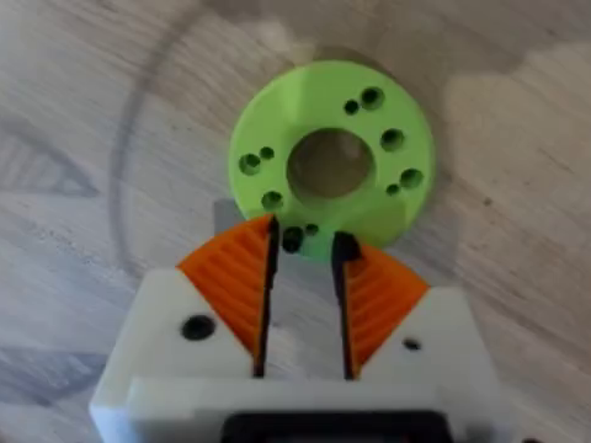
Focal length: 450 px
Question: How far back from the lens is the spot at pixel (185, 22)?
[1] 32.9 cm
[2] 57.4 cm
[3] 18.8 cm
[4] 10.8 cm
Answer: [3] 18.8 cm

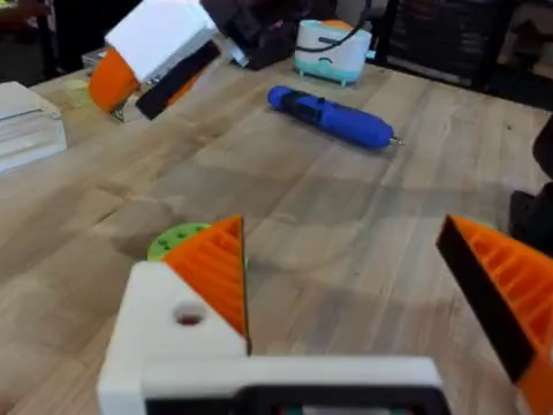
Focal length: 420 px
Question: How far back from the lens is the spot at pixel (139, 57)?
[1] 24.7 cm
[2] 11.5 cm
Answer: [1] 24.7 cm

